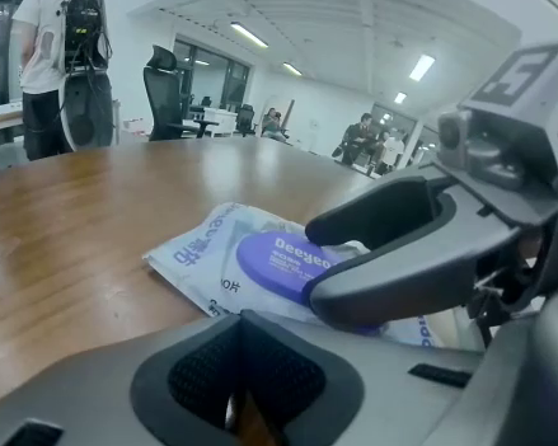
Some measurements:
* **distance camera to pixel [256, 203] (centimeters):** 24.9
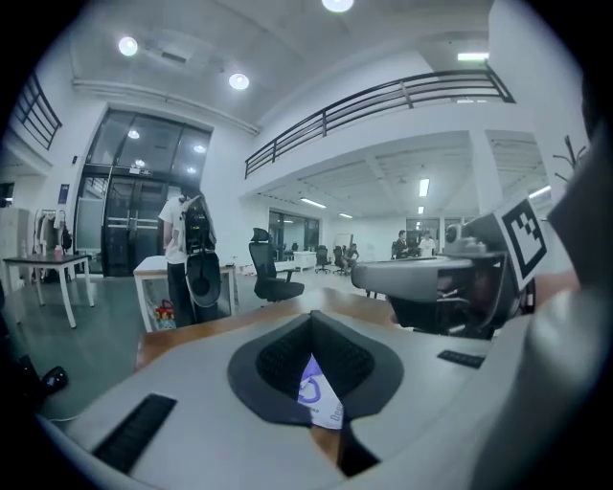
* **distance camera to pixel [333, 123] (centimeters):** 218.0
